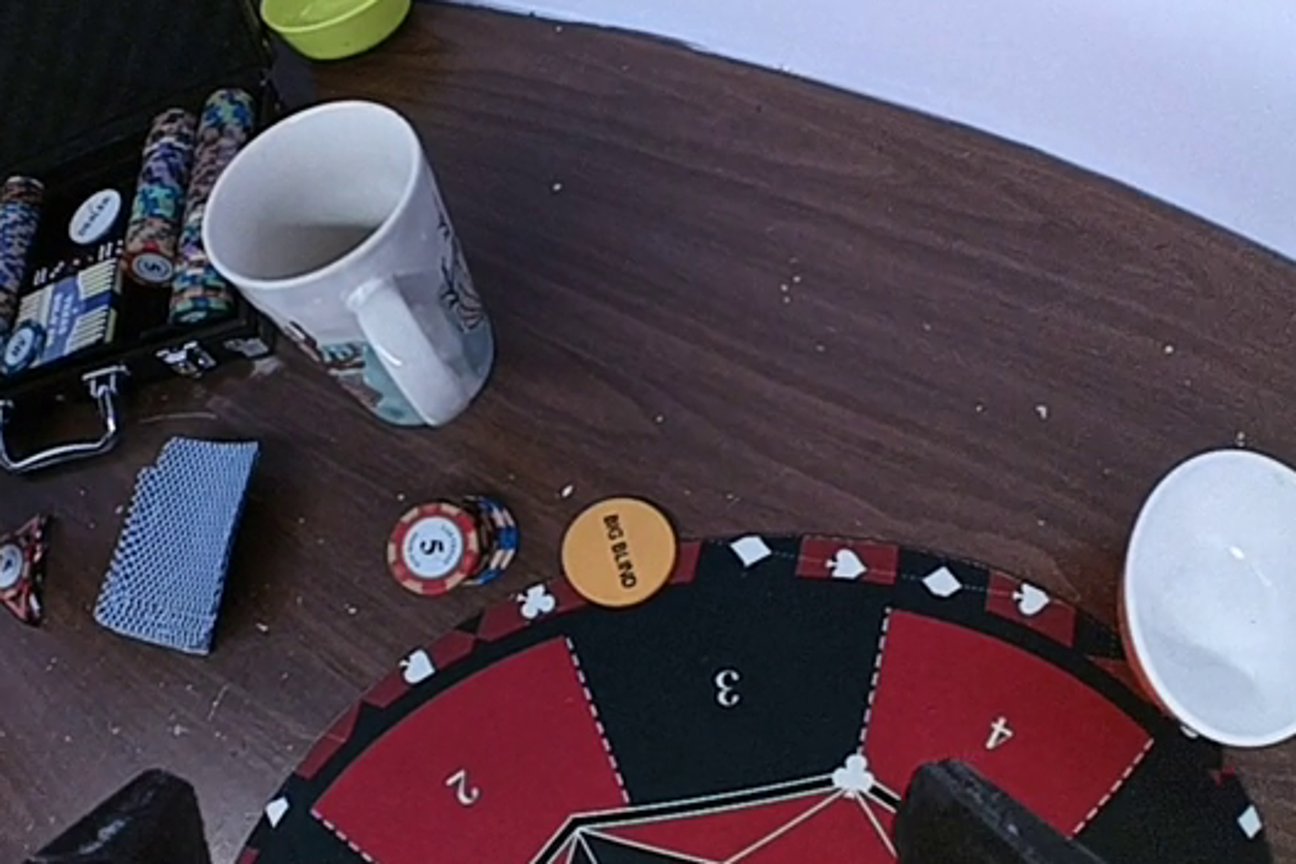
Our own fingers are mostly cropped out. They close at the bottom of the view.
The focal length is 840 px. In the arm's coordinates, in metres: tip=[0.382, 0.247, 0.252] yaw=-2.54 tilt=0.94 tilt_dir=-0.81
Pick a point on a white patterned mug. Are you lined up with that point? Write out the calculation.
White patterned mug: pixel (327, 227)
Going straight down, the gripper lands at: (676, 812)
Gap right in the image: about -0.127 m
Gap up in the image: about 0.237 m
Image right, in the arm's axes = (cos(yaw), sin(yaw)) = (cos(-2.54), sin(-2.54)) = (-0.824, -0.566)
Image up, in the arm's axes = (-sin(yaw), cos(yaw)) = (0.566, -0.824)
Move = gap right * image right + gap up * image up = -0.127 * (-0.824, -0.566) + 0.237 * (0.566, -0.824) = (0.239, -0.123) m
Goal = tip + move = (0.382, 0.247) + (0.239, -0.123) = (0.621, 0.124) m
Length of the move = sqrt(0.239^2 + (-0.123)^2) = 0.269 m
Lined up (within 0.02 m)? 0.269 >= 0.02, so no
